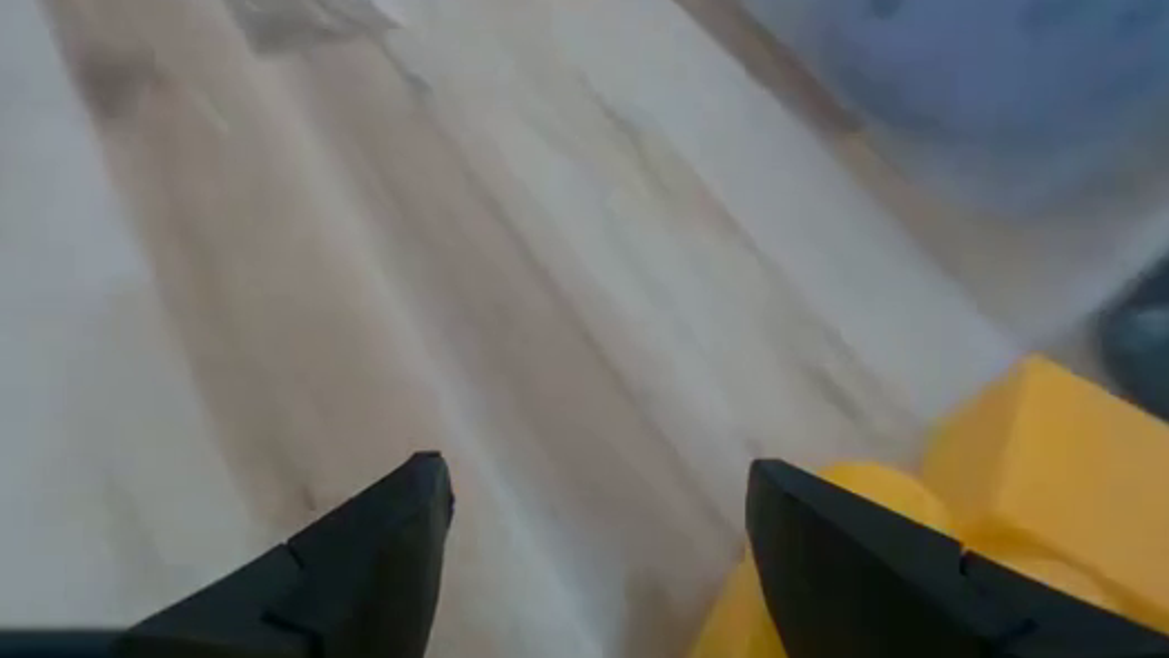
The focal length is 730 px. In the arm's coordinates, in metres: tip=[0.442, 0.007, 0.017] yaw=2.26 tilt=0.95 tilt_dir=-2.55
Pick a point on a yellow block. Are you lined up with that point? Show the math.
Yellow block: pixel (1083, 491)
Going straight down, the gripper lands at: (566, 552)
Offset right in the picture ≈ 0.085 m
Offset up in the picture ≈ 0.005 m
Picture right, in the arm's axes = (cos(yaw), sin(yaw)) = (cos(2.26), sin(2.26)) = (-0.636, 0.772)
Picture up, in the arm's axes = (-sin(yaw), cos(yaw)) = (-0.772, -0.636)
Move = offset right × picture right + offset up × picture up = 0.085 × (-0.636, 0.772) + 0.005 × (-0.772, -0.636) = (-0.058, 0.062) m
New position = tip + move = (0.442, 0.007) + (-0.058, 0.062) = (0.384, 0.069) m
Length of the move = √((-0.058)² + 0.062²) = 0.085 m
Lined up (within 0.02 m)? 0.085 ≥ 0.02, so no
